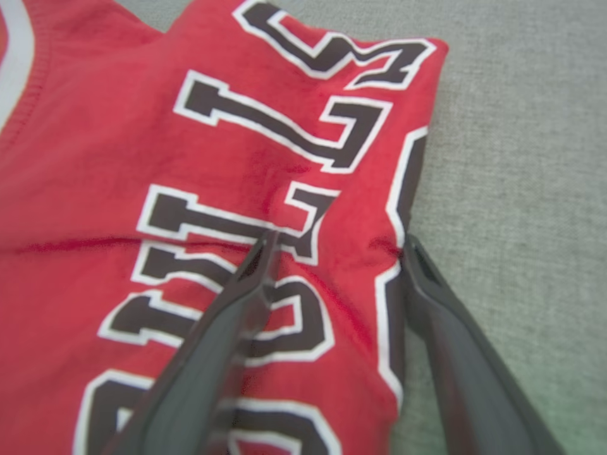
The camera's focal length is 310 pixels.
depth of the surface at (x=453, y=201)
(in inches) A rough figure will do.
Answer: around 4 inches
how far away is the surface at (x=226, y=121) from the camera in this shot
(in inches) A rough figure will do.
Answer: around 4 inches
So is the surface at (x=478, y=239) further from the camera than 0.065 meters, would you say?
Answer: yep
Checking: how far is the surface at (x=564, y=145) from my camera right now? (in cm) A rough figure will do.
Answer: around 9 centimeters
